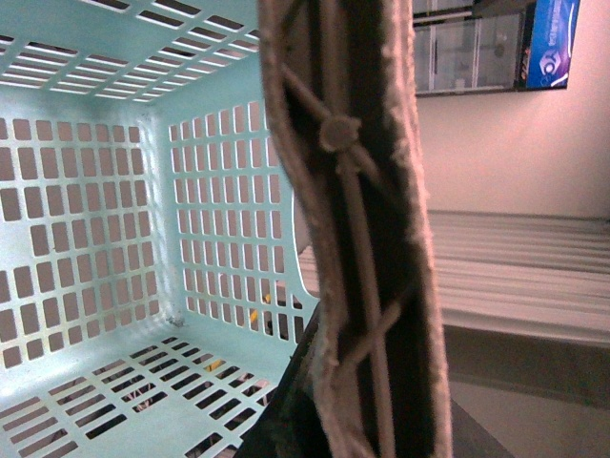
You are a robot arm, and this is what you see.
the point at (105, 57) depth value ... 22.1 cm.
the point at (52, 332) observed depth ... 28.0 cm.
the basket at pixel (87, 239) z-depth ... 30.0 cm.
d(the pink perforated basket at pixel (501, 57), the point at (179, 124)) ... Can't see any pink perforated basket.
